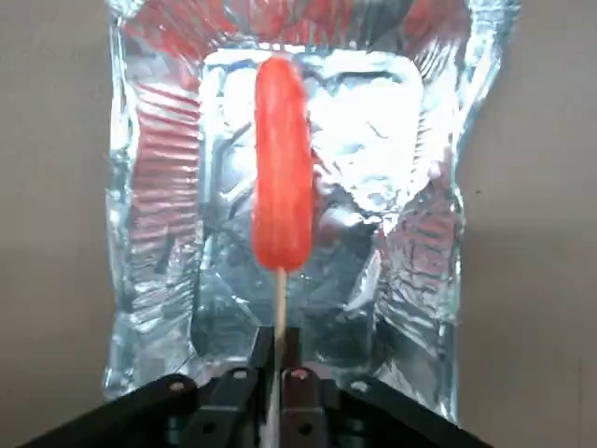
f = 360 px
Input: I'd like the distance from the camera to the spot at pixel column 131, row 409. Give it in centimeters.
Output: Roughly 9.2 centimeters.
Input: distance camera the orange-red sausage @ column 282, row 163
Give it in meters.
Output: 0.156 meters.
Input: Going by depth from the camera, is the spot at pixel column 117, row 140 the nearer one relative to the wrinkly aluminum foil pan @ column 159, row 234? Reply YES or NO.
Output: YES
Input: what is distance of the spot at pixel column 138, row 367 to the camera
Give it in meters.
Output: 0.158 meters, roughly.
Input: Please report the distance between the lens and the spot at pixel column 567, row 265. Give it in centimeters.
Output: The depth is 19.3 centimeters.
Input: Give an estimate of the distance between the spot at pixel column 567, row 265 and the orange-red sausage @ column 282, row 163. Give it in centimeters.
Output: My estimate is 16.4 centimeters.
